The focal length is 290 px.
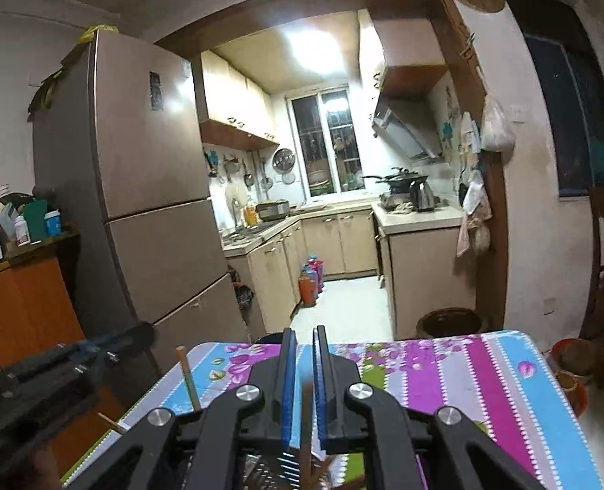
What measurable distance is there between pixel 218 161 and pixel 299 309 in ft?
5.235

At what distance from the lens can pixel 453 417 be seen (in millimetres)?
57

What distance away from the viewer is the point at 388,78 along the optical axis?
57.26 inches

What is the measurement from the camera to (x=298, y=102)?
3264mm

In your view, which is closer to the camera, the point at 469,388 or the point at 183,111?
the point at 469,388

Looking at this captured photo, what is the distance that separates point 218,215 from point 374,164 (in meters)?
1.910

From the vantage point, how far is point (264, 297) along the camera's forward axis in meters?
1.834

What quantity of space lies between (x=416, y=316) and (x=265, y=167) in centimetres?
256.2

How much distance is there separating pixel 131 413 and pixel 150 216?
0.628m

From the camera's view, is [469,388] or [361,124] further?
[361,124]

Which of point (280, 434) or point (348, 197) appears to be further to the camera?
point (348, 197)

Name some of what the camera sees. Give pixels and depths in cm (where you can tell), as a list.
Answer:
- orange cabinet [24, 306]
- tall fridge [150, 213]: 85.1 cm
- chopstick [305, 431]

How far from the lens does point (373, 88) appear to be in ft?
6.385

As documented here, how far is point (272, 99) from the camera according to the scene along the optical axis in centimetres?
324.5

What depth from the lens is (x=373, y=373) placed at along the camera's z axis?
0.458 meters

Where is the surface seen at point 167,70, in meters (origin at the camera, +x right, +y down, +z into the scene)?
(-0.553, -0.737, 0.921)

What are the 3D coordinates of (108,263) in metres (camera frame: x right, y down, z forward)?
(-0.603, 0.046, 0.737)

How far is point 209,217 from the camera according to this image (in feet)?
3.877
